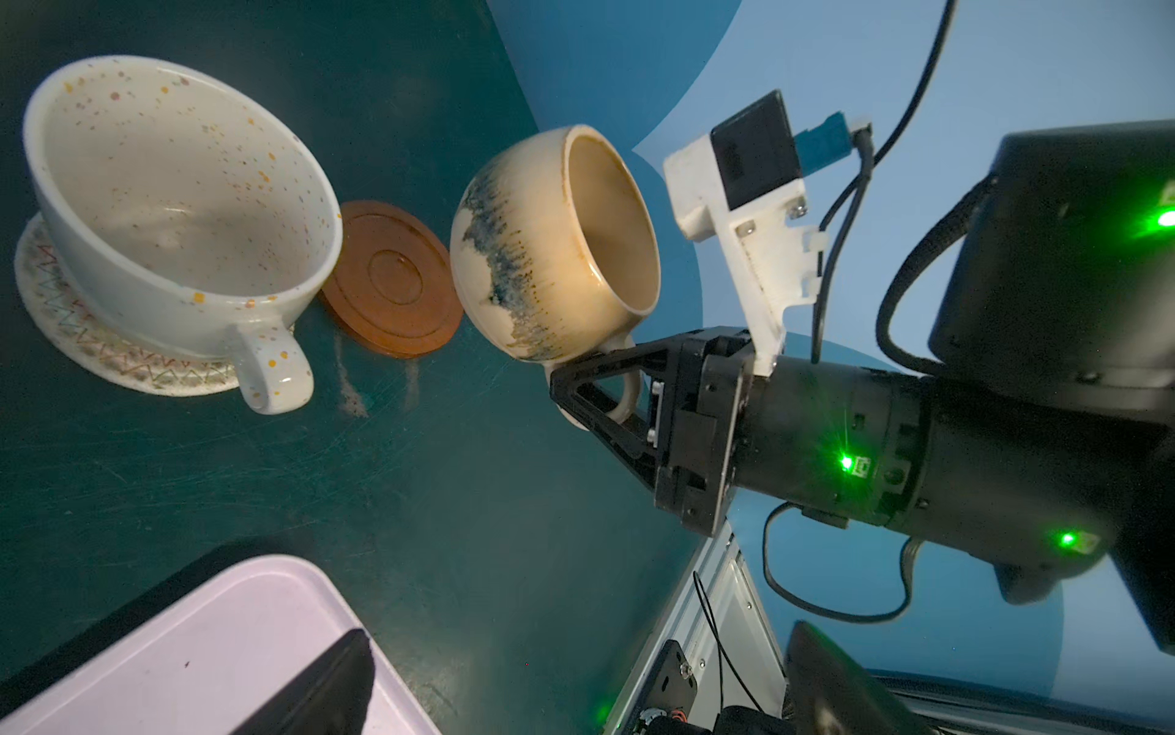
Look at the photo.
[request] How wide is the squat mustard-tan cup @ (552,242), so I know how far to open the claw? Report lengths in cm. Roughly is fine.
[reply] I'd put it at 11 cm.
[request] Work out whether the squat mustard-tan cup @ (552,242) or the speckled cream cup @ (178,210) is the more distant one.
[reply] The speckled cream cup is the more distant one.
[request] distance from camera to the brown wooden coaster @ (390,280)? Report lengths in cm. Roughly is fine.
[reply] It's about 30 cm away.
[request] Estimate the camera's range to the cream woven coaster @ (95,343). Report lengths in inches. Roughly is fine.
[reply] Its depth is about 7 in.
